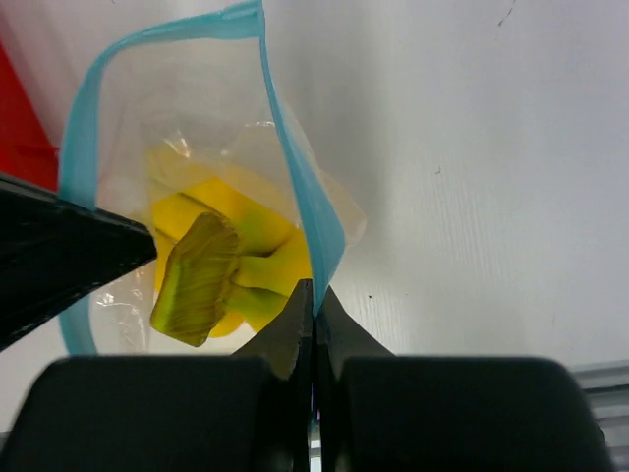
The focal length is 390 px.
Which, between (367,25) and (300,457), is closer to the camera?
(300,457)

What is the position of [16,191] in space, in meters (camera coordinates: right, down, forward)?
(-0.094, -0.015, 0.119)

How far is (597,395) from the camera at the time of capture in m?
0.34

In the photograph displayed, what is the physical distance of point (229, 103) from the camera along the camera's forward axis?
0.33 metres

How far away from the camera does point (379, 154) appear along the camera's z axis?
12.46 inches

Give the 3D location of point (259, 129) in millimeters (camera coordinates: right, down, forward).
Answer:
(-50, -94, 326)

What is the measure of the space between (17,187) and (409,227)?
10.54 inches

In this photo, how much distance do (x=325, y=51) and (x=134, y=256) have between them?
0.761 ft

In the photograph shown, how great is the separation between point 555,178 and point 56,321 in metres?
0.47

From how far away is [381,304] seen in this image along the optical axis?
338mm

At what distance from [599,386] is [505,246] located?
155mm

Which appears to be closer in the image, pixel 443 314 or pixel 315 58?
pixel 315 58

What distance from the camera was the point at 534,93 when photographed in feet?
0.98

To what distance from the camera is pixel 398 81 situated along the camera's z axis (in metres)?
0.31

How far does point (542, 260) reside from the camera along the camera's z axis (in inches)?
12.63

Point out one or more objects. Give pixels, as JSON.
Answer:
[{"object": "bananas", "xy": [231, 261]}]

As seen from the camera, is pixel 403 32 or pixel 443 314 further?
pixel 443 314

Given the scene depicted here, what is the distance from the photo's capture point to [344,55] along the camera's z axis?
0.30 meters
